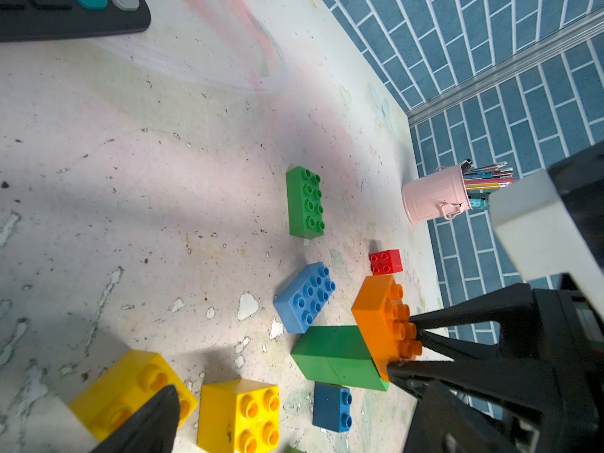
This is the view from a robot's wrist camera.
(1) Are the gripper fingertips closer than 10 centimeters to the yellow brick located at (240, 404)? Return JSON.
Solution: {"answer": true}
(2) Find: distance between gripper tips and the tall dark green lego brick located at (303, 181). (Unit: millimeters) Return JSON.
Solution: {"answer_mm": 191}
